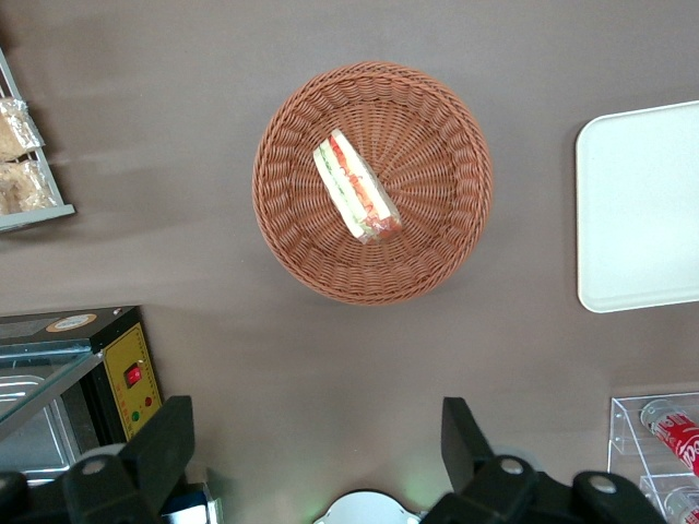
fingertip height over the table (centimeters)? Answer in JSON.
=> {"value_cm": 43}
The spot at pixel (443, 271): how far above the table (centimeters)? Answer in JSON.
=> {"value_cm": 5}
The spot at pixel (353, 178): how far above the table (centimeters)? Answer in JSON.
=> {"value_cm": 9}
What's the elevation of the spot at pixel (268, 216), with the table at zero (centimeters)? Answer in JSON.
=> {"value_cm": 5}
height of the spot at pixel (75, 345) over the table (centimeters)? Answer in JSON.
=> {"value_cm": 12}
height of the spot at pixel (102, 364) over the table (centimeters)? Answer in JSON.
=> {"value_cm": 11}
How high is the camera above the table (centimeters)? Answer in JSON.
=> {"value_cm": 58}
